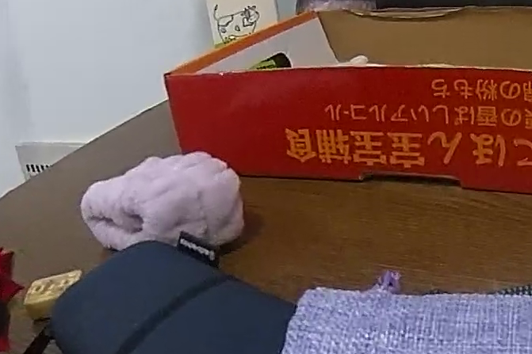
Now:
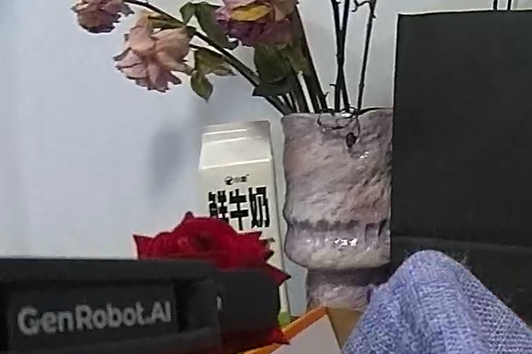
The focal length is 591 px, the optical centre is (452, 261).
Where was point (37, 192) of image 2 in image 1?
[24, 5]
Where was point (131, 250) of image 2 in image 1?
[122, 31]
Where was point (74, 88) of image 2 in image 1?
out of view
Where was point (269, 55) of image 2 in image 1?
out of view
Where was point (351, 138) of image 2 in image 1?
out of view
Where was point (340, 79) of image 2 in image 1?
out of view
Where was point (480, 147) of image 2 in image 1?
out of view
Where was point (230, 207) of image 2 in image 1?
out of view
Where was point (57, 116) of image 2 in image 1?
out of view
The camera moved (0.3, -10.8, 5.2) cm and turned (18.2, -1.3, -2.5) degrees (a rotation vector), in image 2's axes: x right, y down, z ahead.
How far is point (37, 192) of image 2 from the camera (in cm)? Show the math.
In image 1: (24, 5)
Lens distortion: too large to triangulate
Depth: about 89.8 cm
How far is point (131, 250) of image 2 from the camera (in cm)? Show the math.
In image 1: (122, 31)
Lens distortion: too large to triangulate
Depth: about 82.3 cm
